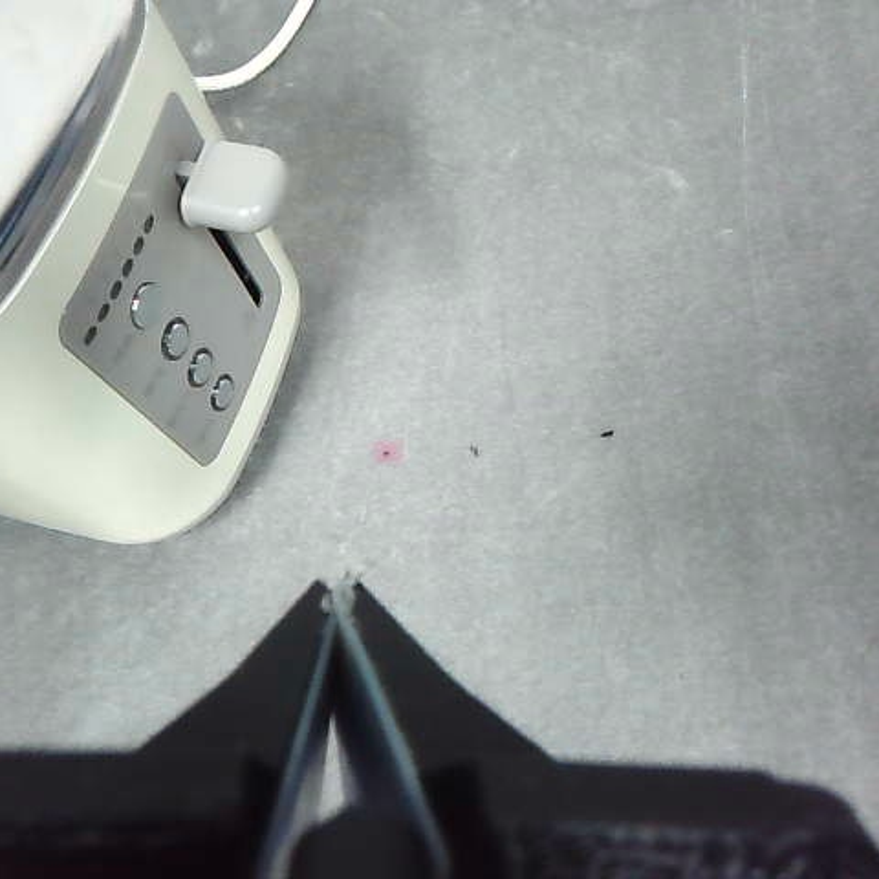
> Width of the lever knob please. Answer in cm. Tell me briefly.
Close to 2.9 cm.
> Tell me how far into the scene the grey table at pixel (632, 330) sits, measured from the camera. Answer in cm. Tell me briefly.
34.3 cm or so.
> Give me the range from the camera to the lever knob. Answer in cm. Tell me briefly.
Looks like 24.2 cm.
